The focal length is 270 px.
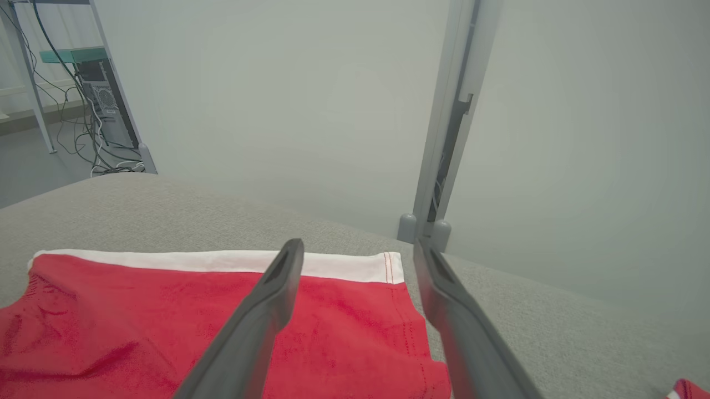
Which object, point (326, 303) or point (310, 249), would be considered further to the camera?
point (310, 249)

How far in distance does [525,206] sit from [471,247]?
14.5 centimetres

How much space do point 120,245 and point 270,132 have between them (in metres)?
0.469

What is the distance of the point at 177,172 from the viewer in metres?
0.931

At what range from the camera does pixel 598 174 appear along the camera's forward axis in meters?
0.441

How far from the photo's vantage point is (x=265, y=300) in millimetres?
78

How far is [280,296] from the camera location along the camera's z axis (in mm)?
81

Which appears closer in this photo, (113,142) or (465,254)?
(465,254)

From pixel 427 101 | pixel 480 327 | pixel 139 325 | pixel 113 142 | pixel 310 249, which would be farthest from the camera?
pixel 113 142

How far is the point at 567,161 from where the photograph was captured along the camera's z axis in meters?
0.452

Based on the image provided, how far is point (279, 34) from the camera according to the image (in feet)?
1.808

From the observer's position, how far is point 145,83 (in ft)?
2.587

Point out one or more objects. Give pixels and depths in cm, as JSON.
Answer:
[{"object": "garment", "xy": [139, 321], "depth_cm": 17.9}]

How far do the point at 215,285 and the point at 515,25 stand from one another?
0.524 meters

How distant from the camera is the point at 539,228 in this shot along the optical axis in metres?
0.527

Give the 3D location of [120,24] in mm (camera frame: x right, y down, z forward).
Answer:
(-643, -543, 713)

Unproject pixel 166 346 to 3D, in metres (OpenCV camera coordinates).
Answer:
(-0.122, 0.081, 0.174)

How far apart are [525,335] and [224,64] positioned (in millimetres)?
775
